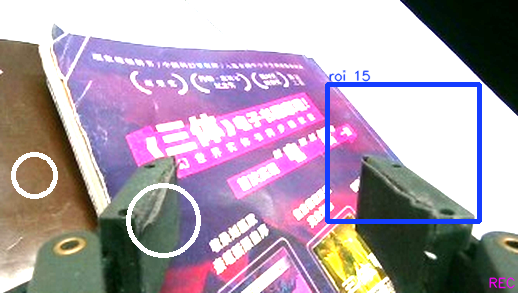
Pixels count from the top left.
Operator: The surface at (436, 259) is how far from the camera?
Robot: It's roughly 7.2 centimeters from the lens.
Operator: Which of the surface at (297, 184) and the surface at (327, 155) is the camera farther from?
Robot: The farther one is the surface at (327, 155).
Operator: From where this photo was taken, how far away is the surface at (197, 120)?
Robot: It's roughly 16.0 centimeters from the lens.
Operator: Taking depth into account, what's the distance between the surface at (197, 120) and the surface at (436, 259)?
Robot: I'd say 11.6 centimeters.
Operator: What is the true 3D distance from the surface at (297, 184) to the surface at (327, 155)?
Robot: I'd say 3.6 centimeters.
